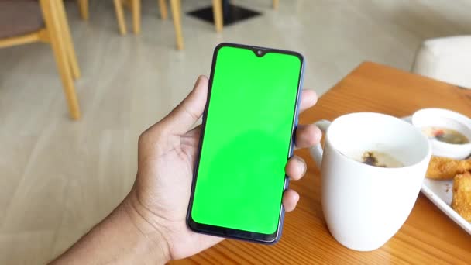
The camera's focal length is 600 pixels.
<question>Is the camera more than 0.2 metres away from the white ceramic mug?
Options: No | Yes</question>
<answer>Yes</answer>
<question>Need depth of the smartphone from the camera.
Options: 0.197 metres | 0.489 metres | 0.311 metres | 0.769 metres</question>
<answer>0.489 metres</answer>
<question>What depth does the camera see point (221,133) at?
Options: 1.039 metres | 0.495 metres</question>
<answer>0.495 metres</answer>
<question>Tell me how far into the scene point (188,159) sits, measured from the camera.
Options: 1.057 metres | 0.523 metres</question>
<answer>0.523 metres</answer>
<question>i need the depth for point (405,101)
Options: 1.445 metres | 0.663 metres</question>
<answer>0.663 metres</answer>
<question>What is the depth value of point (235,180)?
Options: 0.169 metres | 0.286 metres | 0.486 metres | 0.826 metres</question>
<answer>0.486 metres</answer>
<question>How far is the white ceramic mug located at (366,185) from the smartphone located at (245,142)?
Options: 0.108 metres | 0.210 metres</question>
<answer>0.108 metres</answer>
